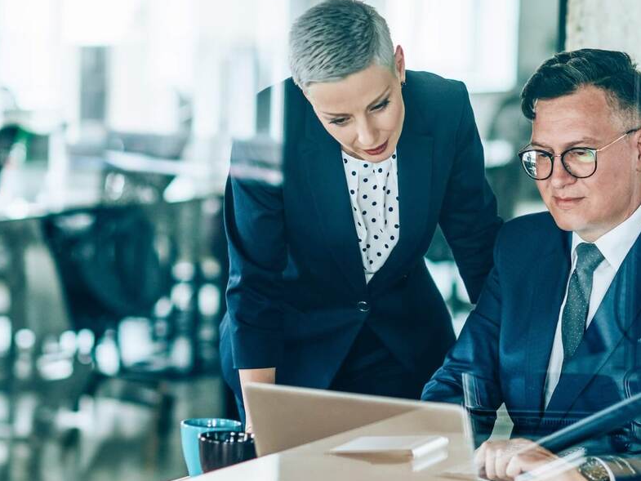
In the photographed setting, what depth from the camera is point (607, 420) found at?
6.75 ft

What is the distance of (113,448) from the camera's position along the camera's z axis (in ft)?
11.0

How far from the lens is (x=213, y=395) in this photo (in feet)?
9.21

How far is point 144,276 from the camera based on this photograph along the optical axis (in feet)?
10.8

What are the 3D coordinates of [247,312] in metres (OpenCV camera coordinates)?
(-0.15, 0.15, 2.35)

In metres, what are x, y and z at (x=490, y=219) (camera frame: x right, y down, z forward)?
(0.33, -0.04, 2.21)

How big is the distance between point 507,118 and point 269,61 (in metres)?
0.58

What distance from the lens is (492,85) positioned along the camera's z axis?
7.12 ft

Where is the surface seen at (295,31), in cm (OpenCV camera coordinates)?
(-5, -42, 231)

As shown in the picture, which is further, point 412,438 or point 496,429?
point 496,429

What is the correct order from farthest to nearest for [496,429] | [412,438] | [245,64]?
[245,64], [496,429], [412,438]

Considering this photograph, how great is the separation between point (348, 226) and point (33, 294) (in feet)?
4.24

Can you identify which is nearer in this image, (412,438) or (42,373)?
(412,438)

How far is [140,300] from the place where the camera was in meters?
3.25

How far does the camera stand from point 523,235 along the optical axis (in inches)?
85.4

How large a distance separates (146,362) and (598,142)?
1.64 meters

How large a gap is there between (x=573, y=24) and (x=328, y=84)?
0.46 m

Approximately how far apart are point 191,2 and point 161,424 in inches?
46.7

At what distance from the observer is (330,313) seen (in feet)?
7.58

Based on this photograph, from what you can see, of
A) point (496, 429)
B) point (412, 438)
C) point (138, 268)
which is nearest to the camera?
point (412, 438)

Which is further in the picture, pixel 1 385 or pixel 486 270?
pixel 1 385

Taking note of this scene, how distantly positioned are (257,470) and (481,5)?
37.4 inches

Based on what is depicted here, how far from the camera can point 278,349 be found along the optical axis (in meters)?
2.34
